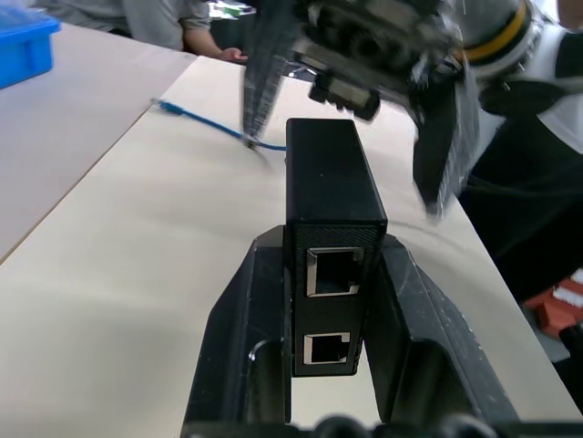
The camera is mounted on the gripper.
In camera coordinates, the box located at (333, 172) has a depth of 82 millimetres.
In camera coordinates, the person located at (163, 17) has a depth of 1093 millimetres.
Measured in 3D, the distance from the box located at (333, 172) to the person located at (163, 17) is 1249 millimetres.
